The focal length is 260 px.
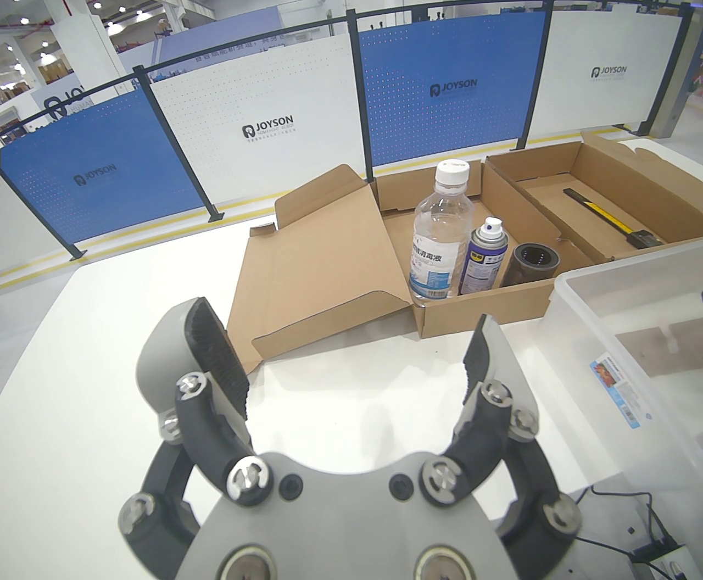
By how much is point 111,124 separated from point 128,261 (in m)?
2.156

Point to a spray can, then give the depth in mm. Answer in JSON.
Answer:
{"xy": [484, 255], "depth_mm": 304}

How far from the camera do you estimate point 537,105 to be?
6.936 feet

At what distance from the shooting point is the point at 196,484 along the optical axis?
0.859ft

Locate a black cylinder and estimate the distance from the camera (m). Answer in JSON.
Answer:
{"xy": [530, 264], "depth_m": 0.297}

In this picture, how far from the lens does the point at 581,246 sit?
31.6cm

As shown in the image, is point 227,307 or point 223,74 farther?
point 223,74

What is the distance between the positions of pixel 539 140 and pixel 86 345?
334.9cm

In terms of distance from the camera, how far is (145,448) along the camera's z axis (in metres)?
0.296

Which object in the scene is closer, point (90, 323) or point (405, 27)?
point (90, 323)

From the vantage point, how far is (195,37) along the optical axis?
1896 mm

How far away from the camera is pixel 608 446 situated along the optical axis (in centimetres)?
22.6

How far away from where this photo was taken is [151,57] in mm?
1946

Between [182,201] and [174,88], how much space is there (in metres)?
0.872

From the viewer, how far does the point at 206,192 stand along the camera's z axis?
231.2 centimetres

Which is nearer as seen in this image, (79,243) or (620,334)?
(620,334)

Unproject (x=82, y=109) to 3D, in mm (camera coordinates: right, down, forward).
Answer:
(-1909, -1385, 1701)

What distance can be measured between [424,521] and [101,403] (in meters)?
0.471

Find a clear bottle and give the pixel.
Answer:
[442,231]

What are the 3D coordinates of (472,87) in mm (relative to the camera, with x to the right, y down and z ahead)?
(1000, -1699, 1989)
